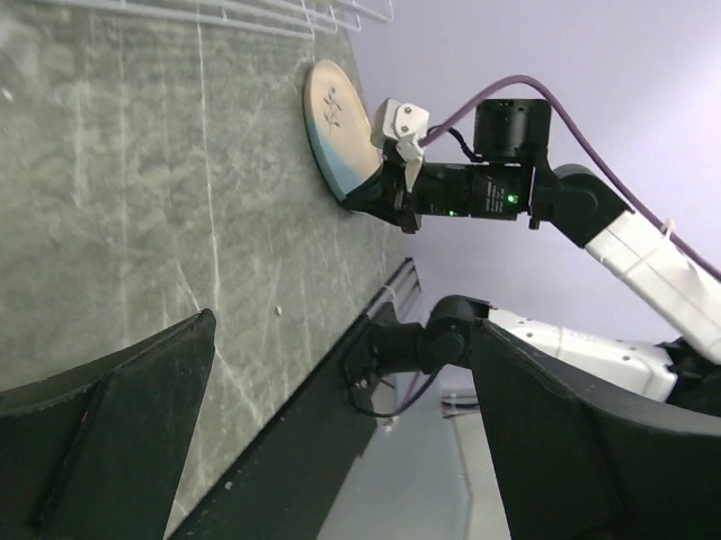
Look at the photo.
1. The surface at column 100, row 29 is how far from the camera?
272 mm.
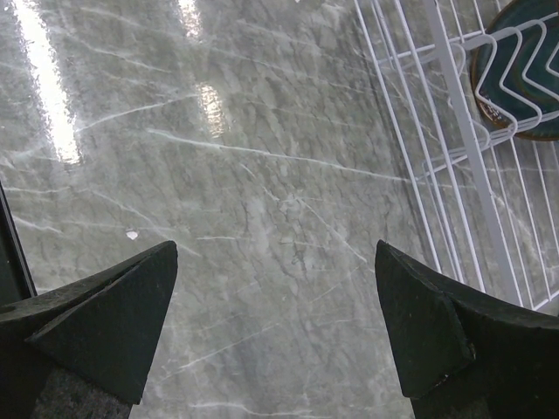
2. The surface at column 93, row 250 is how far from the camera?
257 mm.
